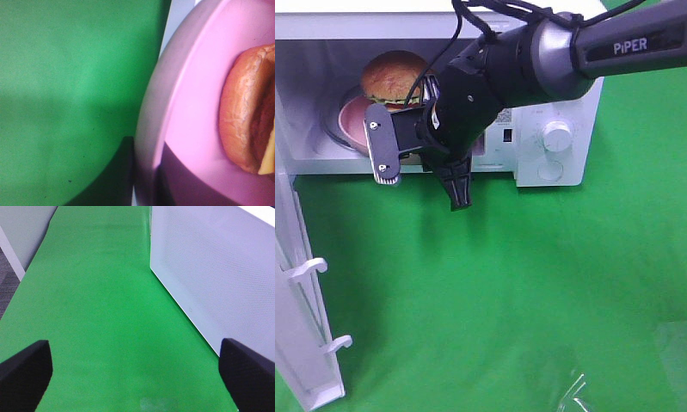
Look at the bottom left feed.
[request] What's the lateral misalignment of the green cloth near <107, 313> relative to the jaws? (Unit: centimeters) Digits only. Use signs: + is right.
[reply] -5.8
[request] I need the approach-axis distance from the fingertips to the green cloth near <107, 313>. (Unit: centimeters) Digits only.
[reply] 32.5
